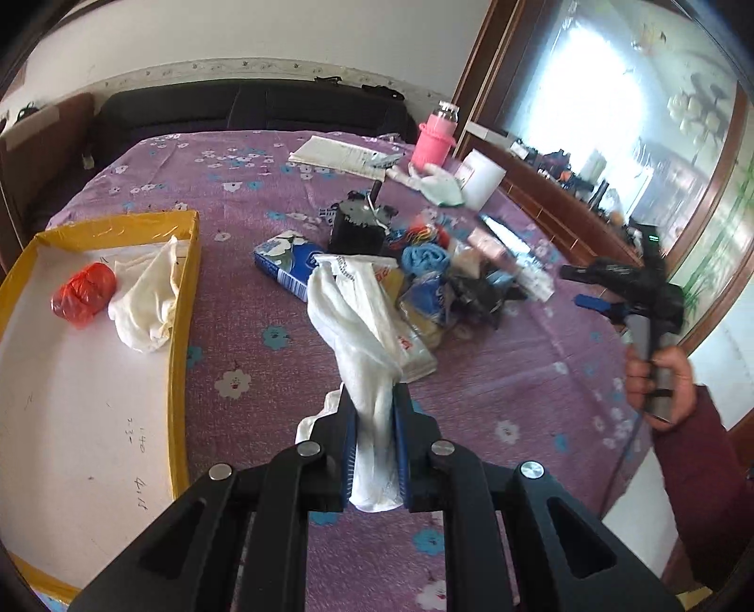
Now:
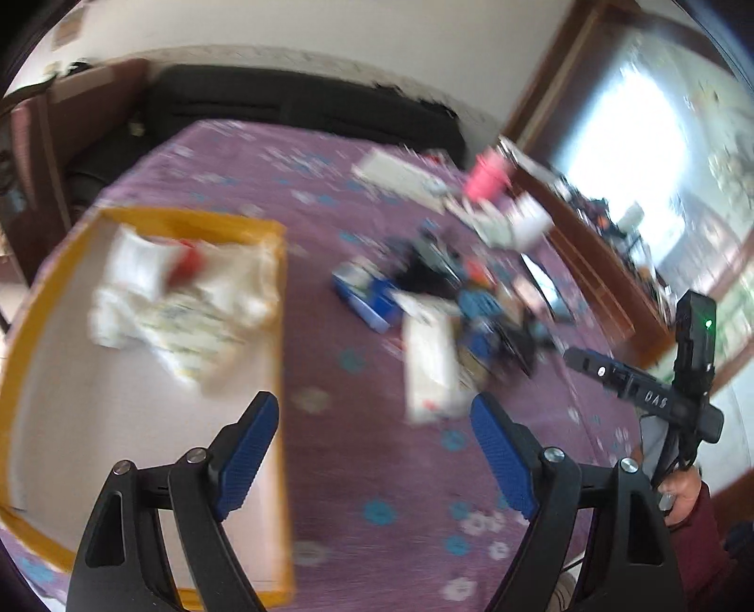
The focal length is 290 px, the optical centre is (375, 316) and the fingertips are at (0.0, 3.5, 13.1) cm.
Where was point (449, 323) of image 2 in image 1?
[373, 273]
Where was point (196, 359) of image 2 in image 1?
[111, 358]
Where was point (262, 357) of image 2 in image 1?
[169, 346]
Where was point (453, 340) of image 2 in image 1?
[384, 293]
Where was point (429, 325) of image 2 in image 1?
[349, 278]
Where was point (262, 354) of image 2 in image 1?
[169, 343]
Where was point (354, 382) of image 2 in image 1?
[277, 359]
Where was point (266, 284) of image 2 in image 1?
[177, 270]
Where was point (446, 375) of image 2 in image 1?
[376, 334]
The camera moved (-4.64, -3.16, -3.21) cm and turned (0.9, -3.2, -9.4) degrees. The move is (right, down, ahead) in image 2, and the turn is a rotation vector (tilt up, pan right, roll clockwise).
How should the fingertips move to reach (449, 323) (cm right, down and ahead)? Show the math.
Same point in image 1: (373, 273)
Lens distortion: small
Without the rotation = (373, 273) rotated by (-0.9, 3.2, 9.4) degrees = (396, 279)
Shift in x = 396 - 449 = -53 px
Pixels from centre = 396 - 375 = 21 px
Depth = (focal length * move right - pixels from centre * move ahead) / shift = (290 * (-4.64) - 21 * (-3.21)) / (-53) = (-1345.6 - (-67.41)) / (-53) = -1278.19 / (-53) = 24.1 cm
Right of the camera = (x - centre x) * depth / focal length = (449 - 375) * 24.1 / 290 = 6.1 cm
Down from the camera = (y - centre y) * depth / focal length = (323 - 316) * 24.1 / 290 = 0.6 cm
Offset = (right, down, depth) - fingertips = (6.1, 0.6, 24.1) - (0.0, 3.5, 13.1) = (6.1, -2.9, 11.0) cm
Between the fingers? no
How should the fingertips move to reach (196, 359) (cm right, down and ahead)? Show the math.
Same point in image 1: (111, 358)
Lens distortion: too large to triangulate
Estimated depth ~ 17.0 cm
Right of the camera ~ -12.3 cm
Down from the camera ~ 2.9 cm
Offset = (right, down, depth) - fingertips = (-12.3, 2.9, 17.0) - (0.0, 3.5, 13.1) = (-12.3, -0.6, 3.9) cm
Between the fingers? no
